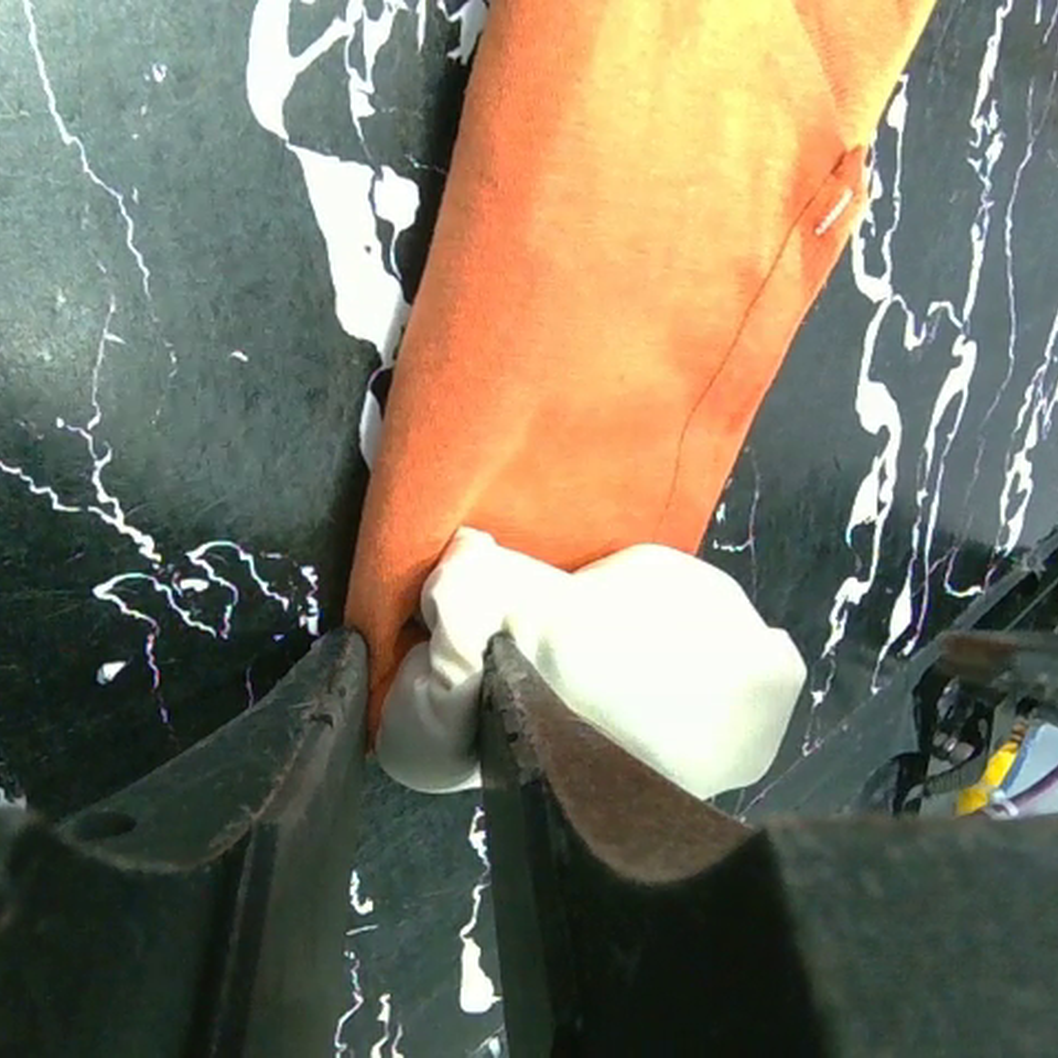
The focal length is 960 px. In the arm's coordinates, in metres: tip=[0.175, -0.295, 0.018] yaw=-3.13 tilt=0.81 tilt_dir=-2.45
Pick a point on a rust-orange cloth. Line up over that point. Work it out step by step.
Rust-orange cloth: pixel (657, 197)
Where the gripper would land: (414, 651)
Gap right in the image ≈ 0.045 m
Gap up in the image ≈ 0.065 m
Image right, in the arm's axes = (cos(yaw), sin(yaw)) = (cos(-3.13), sin(-3.13)) = (-1.000, -0.012)
Image up, in the arm's axes = (-sin(yaw), cos(yaw)) = (0.012, -1.000)
Move = gap right × image right + gap up × image up = 0.045 × (-1.000, -0.012) + 0.065 × (0.012, -1.000) = (-0.044, -0.066) m
Target = tip + move = (0.175, -0.295) + (-0.044, -0.066) = (0.131, -0.361) m
Distance to move = √((-0.044)² + (-0.066)²) = 0.079 m
Lined up before moving (within 0.02 m)? 0.079 ≥ 0.02, so no
